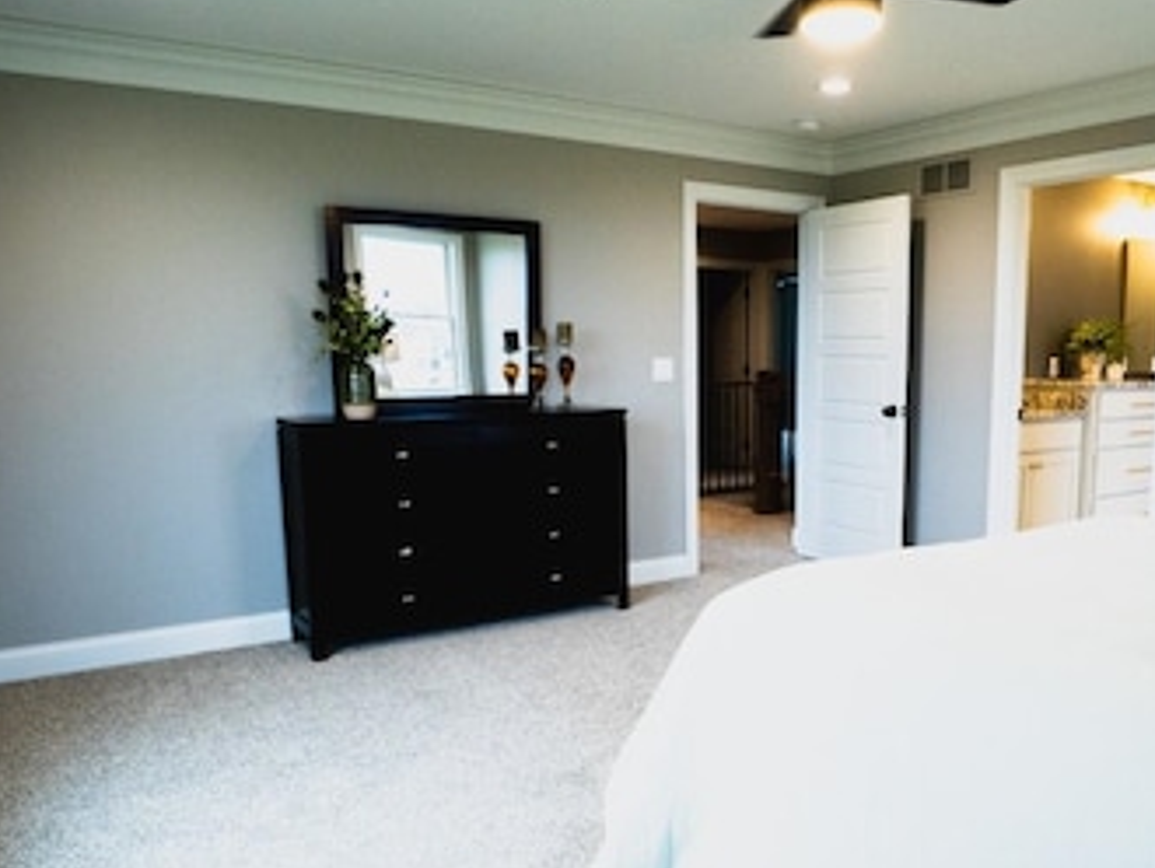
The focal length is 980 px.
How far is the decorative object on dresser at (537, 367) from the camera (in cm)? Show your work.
Edges: (538, 326), (537, 407)
True size ≈ 39.5 cm
Size in the image = √((538 - 537)² + (407 - 326)²) = 81 px
Depth = focal length × true size / size in the image = 980 × 39.5 / 81 = 477.9 cm
